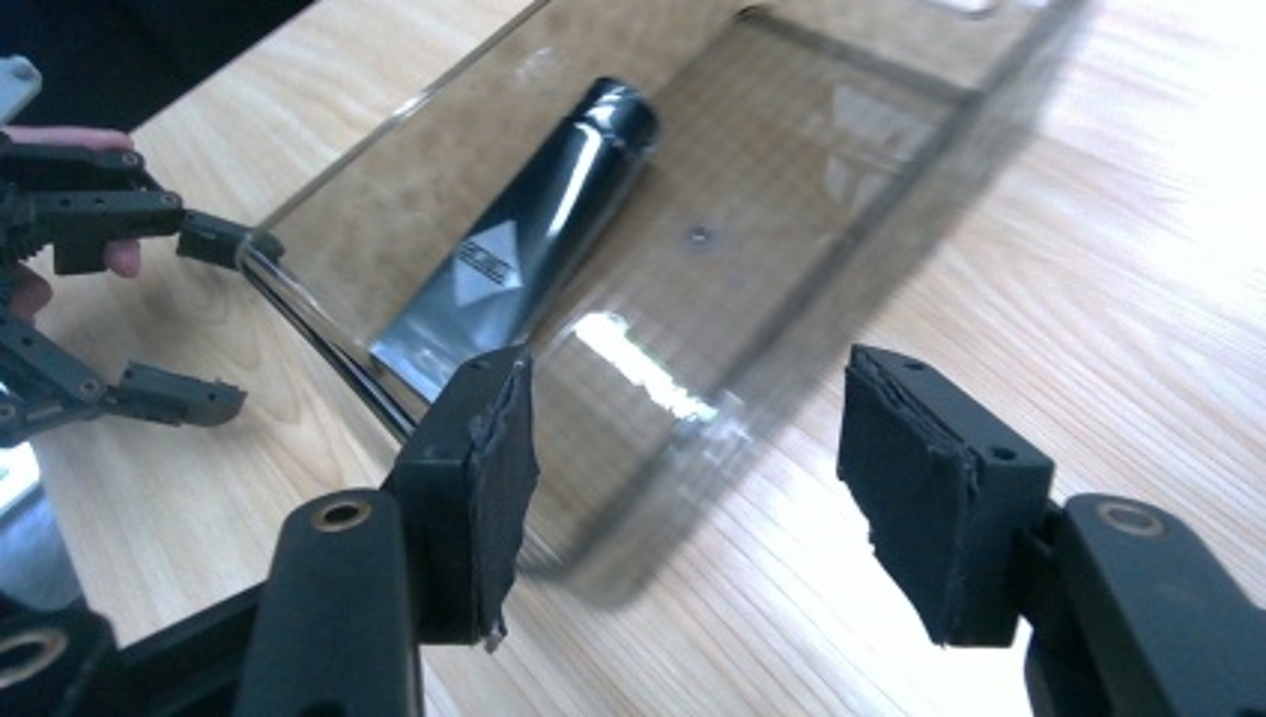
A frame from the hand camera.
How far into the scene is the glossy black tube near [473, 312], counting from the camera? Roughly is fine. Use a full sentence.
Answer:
The glossy black tube near [473, 312] sits 0.25 meters from the camera.
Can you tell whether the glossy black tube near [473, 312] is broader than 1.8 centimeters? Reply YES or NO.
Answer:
YES
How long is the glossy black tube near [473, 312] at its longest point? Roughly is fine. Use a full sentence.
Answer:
Along its longest axis, the glossy black tube near [473, 312] measures 0.15 meters.
